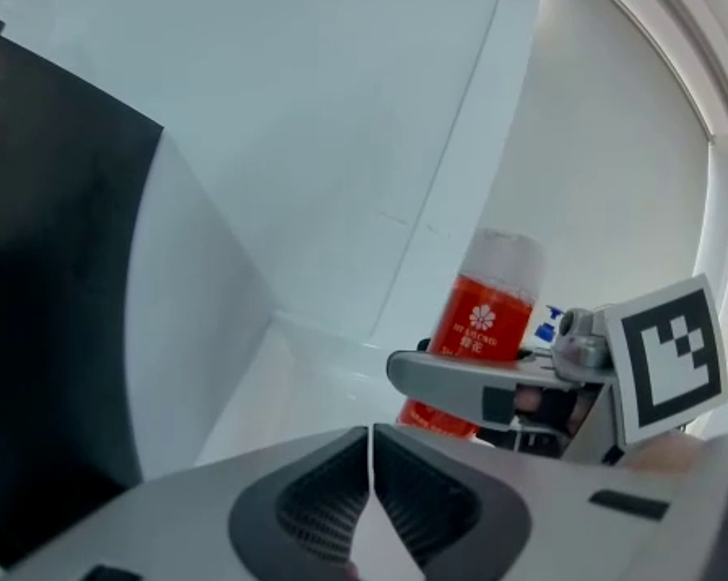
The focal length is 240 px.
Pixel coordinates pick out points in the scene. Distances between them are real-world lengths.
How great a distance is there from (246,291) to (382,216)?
0.758 feet

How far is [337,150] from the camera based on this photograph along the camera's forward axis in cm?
32.2

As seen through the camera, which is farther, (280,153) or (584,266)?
(584,266)

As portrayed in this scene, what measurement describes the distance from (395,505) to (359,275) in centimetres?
30.6

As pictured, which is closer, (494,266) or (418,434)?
(418,434)

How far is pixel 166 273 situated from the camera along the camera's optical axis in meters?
0.33

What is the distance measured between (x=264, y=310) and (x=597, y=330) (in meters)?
0.38

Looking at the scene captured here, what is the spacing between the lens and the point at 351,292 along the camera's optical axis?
36.8 cm

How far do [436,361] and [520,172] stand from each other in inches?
24.18

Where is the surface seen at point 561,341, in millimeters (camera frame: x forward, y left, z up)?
(134, -132, -33)

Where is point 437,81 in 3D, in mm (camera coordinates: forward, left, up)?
(308, -111, 326)

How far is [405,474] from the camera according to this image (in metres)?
0.07

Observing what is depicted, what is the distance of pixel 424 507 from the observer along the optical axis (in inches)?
2.51

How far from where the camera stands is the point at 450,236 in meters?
0.36

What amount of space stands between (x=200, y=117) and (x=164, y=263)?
0.23 m

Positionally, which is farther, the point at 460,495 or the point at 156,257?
the point at 156,257

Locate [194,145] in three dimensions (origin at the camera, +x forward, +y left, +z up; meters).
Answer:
(0.295, 0.250, 0.217)

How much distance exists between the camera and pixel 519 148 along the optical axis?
0.50 m

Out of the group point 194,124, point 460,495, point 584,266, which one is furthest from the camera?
point 584,266

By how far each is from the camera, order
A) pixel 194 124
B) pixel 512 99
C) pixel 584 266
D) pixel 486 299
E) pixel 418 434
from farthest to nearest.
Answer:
pixel 584 266
pixel 512 99
pixel 194 124
pixel 486 299
pixel 418 434

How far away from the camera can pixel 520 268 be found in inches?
5.47

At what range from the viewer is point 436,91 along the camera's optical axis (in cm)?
31.2

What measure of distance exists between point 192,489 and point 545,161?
797 millimetres
